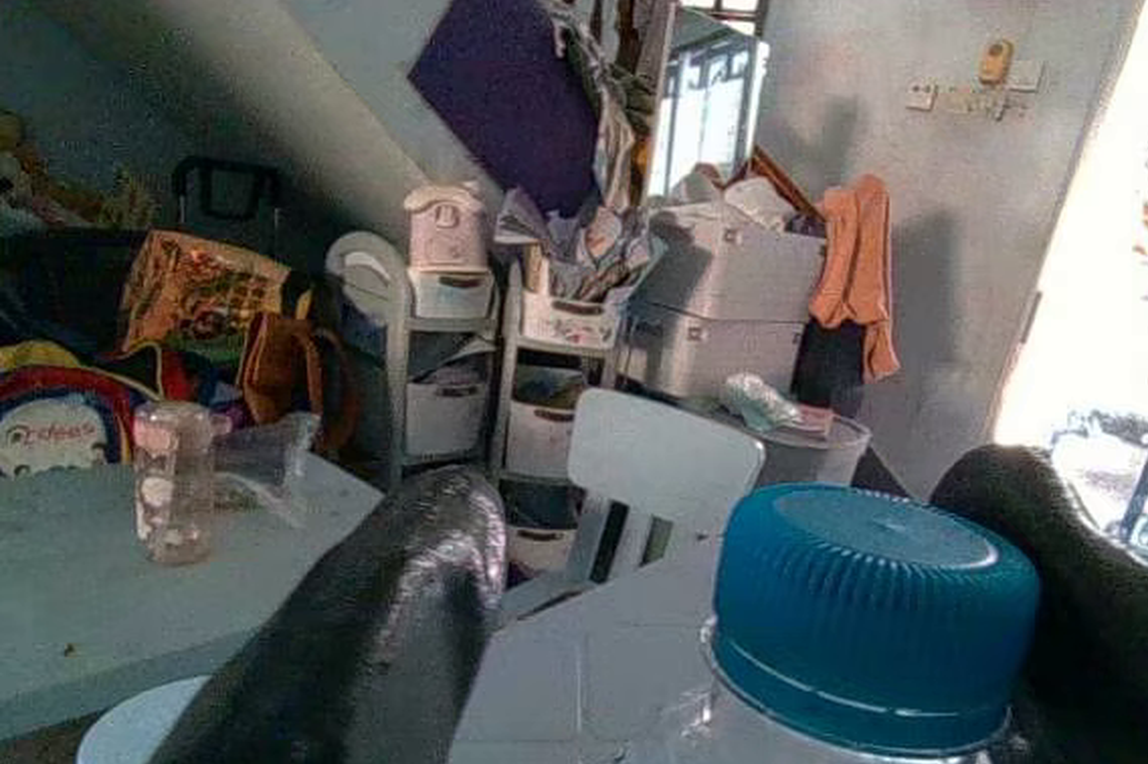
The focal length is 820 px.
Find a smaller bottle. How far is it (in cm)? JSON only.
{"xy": [176, 435], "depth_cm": 89.7}
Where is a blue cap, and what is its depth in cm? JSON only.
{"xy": [874, 613], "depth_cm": 7.0}
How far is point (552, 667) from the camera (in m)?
0.421
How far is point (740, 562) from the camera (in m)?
0.078
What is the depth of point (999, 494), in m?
0.085
